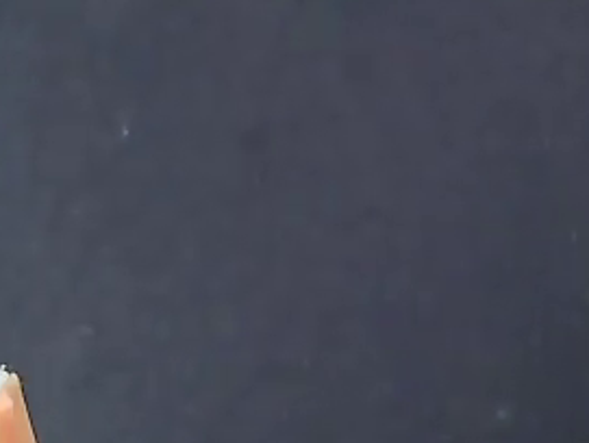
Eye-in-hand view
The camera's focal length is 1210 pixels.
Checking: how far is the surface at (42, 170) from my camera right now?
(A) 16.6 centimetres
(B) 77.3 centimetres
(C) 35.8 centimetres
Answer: (C)
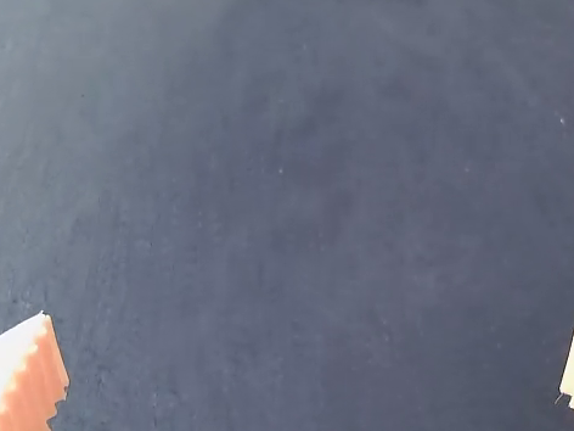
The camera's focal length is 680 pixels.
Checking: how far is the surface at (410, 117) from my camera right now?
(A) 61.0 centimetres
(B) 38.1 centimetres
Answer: (B)
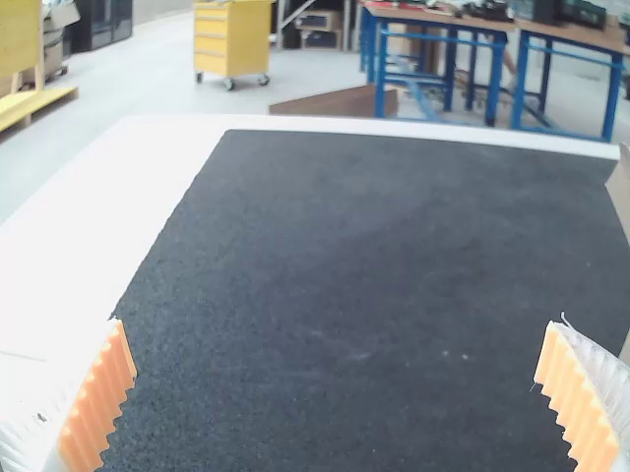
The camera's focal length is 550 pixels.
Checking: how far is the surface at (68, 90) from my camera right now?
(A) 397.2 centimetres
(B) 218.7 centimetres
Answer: (A)
